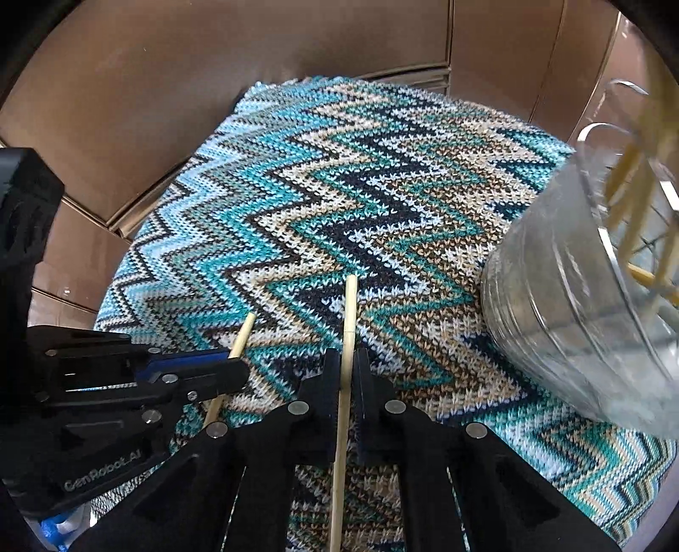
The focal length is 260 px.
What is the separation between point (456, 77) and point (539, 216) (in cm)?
40.0

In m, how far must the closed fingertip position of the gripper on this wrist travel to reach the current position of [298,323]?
0.032

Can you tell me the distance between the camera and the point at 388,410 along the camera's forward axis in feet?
0.257

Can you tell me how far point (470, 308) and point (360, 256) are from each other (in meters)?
0.064

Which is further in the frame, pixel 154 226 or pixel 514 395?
pixel 154 226

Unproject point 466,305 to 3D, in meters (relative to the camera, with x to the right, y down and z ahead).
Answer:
(0.061, 0.008, 0.123)

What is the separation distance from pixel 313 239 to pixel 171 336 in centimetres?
11.7

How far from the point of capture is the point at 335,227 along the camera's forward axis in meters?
0.147

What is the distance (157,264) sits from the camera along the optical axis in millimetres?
167

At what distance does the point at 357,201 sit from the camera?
0.149 m

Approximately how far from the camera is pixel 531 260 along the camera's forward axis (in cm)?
6.9

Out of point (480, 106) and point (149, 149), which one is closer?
point (480, 106)

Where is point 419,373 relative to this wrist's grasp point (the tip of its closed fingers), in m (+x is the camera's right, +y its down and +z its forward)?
(0.034, 0.004, -0.012)

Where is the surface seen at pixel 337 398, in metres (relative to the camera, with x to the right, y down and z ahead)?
(-0.003, 0.038, 0.087)

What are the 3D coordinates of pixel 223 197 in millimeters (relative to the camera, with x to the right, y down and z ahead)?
(-91, -69, 172)

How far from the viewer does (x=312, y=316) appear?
13.4cm

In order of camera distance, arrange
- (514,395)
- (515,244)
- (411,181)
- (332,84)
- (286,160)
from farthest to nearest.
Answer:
(332,84), (286,160), (411,181), (514,395), (515,244)

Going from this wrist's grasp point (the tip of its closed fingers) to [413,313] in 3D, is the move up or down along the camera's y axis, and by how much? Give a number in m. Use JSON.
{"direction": "up", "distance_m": 0.025}

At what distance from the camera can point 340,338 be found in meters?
0.129

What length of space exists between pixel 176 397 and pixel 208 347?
6.0 cm

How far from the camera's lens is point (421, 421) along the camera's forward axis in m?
0.073

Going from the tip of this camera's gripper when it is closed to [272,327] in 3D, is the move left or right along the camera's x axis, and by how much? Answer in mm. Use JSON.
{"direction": "left", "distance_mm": 41}

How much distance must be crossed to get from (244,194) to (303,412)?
0.501ft

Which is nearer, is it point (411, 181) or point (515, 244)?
point (515, 244)

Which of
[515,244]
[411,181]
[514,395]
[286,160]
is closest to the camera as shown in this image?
[515,244]

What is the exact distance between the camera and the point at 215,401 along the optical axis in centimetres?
12.7
